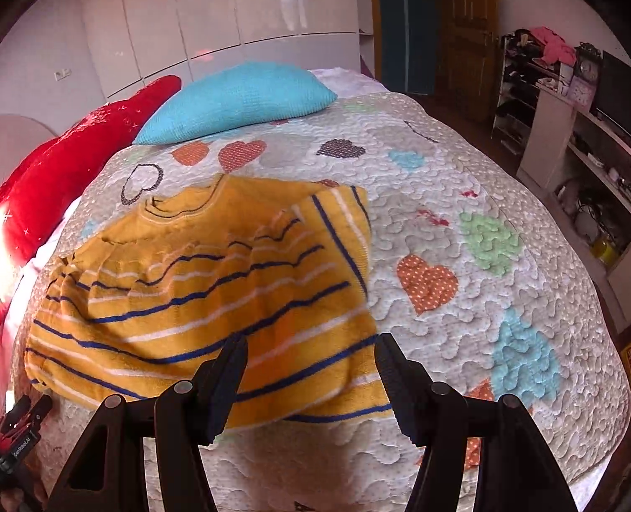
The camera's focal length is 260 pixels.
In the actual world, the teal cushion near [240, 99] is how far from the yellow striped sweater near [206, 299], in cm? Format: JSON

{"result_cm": 43.0}

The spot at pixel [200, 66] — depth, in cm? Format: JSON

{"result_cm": 140.6}

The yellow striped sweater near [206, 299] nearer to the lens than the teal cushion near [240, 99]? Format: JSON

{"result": true}

